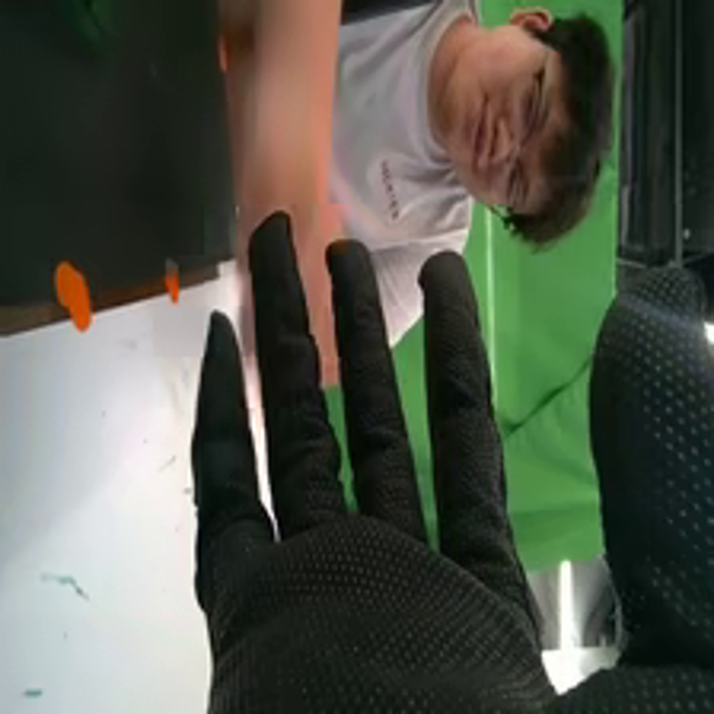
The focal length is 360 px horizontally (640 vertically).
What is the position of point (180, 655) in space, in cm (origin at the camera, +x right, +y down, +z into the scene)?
(-12.5, 11.7, 24.7)

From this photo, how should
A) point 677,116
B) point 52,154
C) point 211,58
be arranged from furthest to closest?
point 677,116
point 211,58
point 52,154

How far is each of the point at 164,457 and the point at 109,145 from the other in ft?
0.38

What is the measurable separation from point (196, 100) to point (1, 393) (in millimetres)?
206

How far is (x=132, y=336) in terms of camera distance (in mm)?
219

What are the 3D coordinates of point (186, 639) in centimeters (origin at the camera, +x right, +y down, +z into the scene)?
(-12.4, 11.4, 25.5)

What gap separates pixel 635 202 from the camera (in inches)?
104.70

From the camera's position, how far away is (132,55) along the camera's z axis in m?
0.23

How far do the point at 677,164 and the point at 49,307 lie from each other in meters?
3.23

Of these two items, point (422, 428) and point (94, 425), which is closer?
point (94, 425)

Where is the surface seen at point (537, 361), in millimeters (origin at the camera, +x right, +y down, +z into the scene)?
(691, 16, 1404)

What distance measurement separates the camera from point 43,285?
0.17 metres

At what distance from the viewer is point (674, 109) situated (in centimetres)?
236.6

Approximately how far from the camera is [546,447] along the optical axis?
142.2 centimetres

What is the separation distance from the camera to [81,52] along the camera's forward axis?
0.627 feet

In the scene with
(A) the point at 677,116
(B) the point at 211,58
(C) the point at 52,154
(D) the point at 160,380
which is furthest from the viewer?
(A) the point at 677,116

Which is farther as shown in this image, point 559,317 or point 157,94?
point 559,317

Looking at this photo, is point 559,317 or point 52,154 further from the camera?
point 559,317

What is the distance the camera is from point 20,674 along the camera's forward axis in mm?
148

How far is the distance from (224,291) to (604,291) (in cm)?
150.2

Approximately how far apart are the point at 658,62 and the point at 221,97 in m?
3.19

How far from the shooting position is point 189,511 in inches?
10.53

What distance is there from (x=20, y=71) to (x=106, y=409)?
0.10 metres
